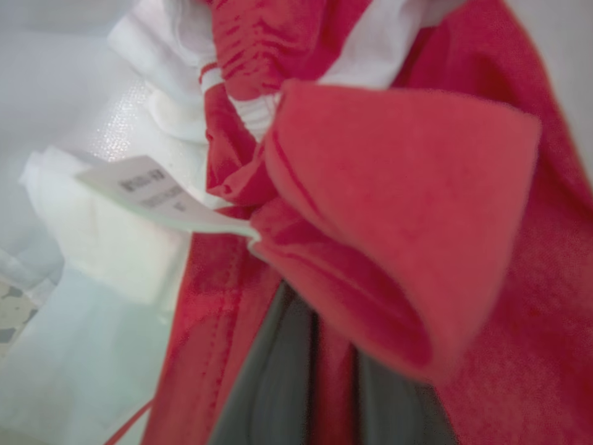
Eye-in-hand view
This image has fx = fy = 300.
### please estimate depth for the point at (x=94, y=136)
That's 126 millimeters.

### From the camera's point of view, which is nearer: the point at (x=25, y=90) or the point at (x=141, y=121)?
Going with the point at (x=25, y=90).

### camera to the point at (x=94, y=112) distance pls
About 123 millimeters.

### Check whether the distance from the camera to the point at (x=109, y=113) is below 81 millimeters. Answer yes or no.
no

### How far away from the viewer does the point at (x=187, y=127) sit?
The point at (x=187, y=127) sits about 137 millimeters away.

